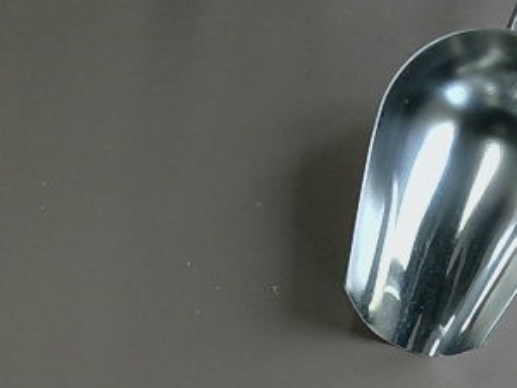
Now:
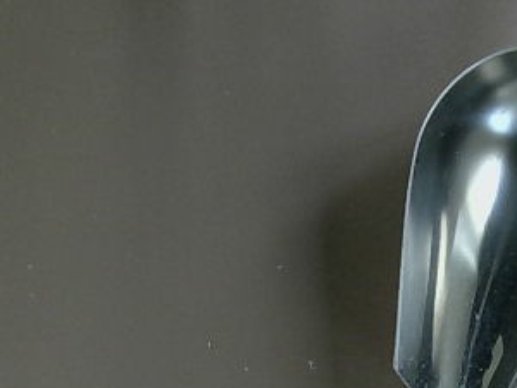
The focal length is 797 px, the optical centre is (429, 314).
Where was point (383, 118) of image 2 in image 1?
[360, 91]
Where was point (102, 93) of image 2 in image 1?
[125, 47]
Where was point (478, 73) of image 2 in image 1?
[441, 48]
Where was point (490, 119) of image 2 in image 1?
[448, 92]
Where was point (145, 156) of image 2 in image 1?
[154, 101]
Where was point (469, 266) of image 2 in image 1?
[417, 213]
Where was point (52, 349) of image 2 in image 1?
[51, 254]
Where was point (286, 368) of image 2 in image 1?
[253, 290]
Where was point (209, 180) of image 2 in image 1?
[206, 126]
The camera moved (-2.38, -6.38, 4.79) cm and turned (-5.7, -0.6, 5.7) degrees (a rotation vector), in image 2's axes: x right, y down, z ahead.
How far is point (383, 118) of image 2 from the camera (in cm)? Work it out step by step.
Same point in image 1: (360, 91)
Lens distortion: small
Corrected for the turn = (360, 91) rotated by (5.7, 0.6, -5.7) degrees = (340, 11)
Disparity in y = 11 - 118 = -107 px
Pixels from centre = 11 - 314 = -303 px
Depth = (focal length * move down - pixels from centre * move ahead) / disparity = (797 * (-6.38) - (-303) * 4.79) / (-107) = (-5084.86 - (-1451.37)) / (-107) = -3633.49 / (-107) = 34.0 cm
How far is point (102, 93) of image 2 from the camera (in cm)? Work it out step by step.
Same point in image 1: (125, 47)
Lens distortion: small
Corrected for the turn = (125, 47) rotated by (5.7, 0.6, -5.7) degrees = (93, -10)
Disparity in y = -10 - 93 = -103 px
Pixels from centre = -10 - 314 = -324 px
Depth = (focal length * move down - pixels from centre * move ahead) / disparity = (797 * (-6.38) - (-324) * 4.79) / (-103) = (-5084.86 - (-1551.96)) / (-103) = -3532.9 / (-103) = 34.3 cm
